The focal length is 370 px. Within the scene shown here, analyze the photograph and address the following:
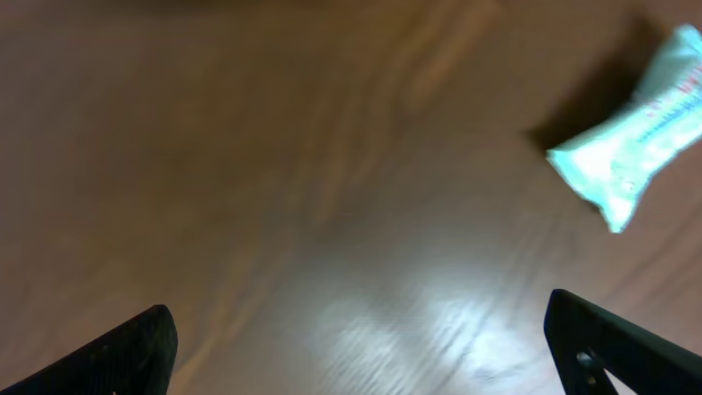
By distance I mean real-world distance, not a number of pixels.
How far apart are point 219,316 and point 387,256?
0.461 ft

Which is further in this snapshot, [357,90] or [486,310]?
[486,310]

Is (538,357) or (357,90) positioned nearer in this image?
(357,90)

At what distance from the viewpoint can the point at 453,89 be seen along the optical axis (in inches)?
10.70

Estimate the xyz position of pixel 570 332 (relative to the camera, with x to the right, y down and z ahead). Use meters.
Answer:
(0.050, 0.031, 0.083)

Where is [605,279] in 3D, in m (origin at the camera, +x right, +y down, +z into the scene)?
(0.213, 0.068, 0.304)

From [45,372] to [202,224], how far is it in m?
0.221

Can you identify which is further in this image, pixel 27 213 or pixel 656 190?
pixel 656 190

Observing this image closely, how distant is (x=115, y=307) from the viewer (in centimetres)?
28.2

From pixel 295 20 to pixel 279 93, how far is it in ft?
0.169

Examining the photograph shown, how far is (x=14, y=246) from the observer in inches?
10.61

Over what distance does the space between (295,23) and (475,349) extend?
0.293 metres

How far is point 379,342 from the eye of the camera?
30.0cm

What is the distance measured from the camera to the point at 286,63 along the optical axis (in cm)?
26.2

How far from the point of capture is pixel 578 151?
0.845 ft

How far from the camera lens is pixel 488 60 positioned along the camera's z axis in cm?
27.0

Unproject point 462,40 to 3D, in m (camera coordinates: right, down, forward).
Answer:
(0.082, -0.116, 0.267)

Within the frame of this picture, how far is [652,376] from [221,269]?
0.268 meters

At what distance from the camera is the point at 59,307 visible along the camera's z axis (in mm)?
279

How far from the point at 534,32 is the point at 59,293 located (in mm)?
409

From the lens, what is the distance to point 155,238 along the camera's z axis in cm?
27.5
